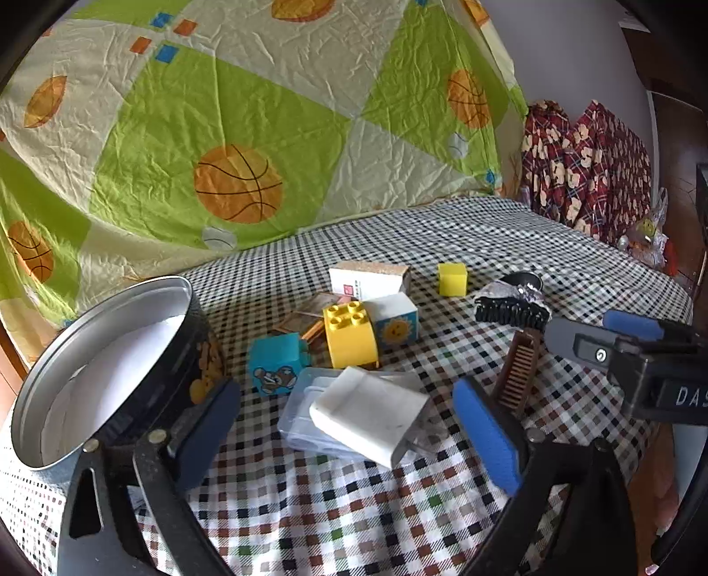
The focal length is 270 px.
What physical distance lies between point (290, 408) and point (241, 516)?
0.08 m

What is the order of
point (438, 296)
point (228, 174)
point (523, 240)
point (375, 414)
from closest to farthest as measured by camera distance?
1. point (375, 414)
2. point (438, 296)
3. point (523, 240)
4. point (228, 174)

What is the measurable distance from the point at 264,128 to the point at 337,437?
47.4 cm

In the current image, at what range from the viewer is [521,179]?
63.0 centimetres

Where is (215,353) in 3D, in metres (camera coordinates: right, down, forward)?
(-0.111, 0.043, 0.209)

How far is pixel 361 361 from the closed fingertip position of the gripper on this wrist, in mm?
53

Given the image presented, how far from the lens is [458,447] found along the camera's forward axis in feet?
0.43

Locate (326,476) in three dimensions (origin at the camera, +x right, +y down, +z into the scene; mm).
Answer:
(-11, 99, 133)

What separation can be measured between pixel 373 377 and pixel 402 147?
0.51m

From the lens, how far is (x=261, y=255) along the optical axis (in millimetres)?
458

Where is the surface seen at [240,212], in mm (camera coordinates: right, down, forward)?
(-191, -165, 446)

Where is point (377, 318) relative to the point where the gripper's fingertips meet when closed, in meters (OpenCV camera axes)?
(0.024, -0.023, 0.072)

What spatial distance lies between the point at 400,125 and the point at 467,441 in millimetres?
554

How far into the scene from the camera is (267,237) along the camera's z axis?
501mm

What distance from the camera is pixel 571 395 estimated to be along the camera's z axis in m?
0.13

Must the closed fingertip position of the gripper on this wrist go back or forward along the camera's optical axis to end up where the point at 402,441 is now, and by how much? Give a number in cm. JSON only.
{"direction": "back", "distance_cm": 2.8}

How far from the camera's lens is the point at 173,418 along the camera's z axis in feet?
0.45

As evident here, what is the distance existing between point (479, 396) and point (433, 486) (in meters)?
0.07

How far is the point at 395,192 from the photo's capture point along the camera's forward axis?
534mm

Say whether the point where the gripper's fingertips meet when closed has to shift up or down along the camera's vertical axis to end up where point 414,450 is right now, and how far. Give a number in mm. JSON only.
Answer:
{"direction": "down", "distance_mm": 50}

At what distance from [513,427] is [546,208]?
0.78m

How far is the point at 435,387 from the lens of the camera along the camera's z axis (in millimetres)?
174

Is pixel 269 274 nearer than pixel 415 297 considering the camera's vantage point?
No

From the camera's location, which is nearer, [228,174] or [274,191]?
[228,174]

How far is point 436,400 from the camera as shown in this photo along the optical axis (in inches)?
6.49

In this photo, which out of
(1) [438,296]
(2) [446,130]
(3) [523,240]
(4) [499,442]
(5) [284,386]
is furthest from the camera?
(2) [446,130]

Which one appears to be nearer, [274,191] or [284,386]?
[284,386]
